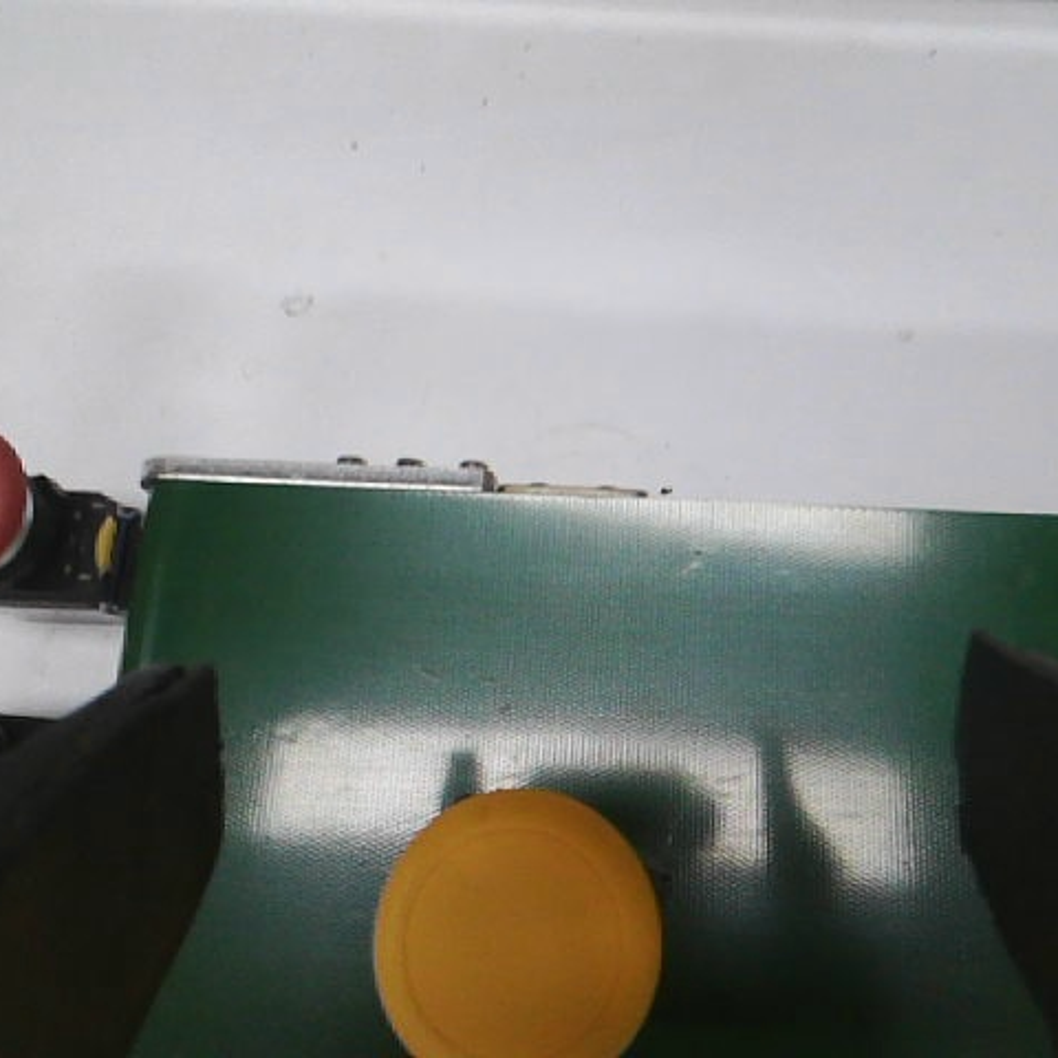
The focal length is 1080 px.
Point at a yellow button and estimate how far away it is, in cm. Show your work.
Location: (519, 935)
Edges: (378, 924), (660, 924)
Size in the image = 660 - 378 = 282 px
True size: about 3.7 cm
Distance = focal length * true size / size in the image = 1080 * 3.7 / 282 = 14.2 cm
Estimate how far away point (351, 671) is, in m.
0.224
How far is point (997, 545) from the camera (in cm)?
22.4
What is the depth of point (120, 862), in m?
0.082
